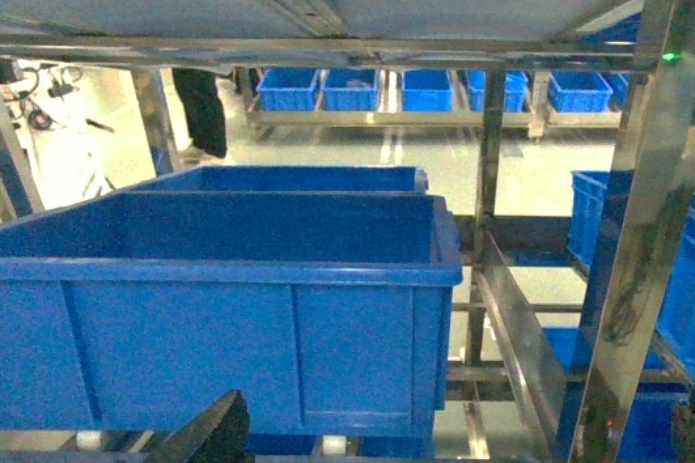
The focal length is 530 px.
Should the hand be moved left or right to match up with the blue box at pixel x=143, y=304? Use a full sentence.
To reach the blue box at pixel x=143, y=304, the hand has to go left.

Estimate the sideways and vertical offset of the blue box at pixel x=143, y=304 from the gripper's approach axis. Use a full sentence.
To line the gripper up with the blue box at pixel x=143, y=304 in its own frame, it should move 9.3 in to the left and 6.6 in down.

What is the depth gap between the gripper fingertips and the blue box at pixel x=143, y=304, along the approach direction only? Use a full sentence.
Depth-wise, along the approach, the blue box at pixel x=143, y=304 lies in front of the fingers by 11.3 in.

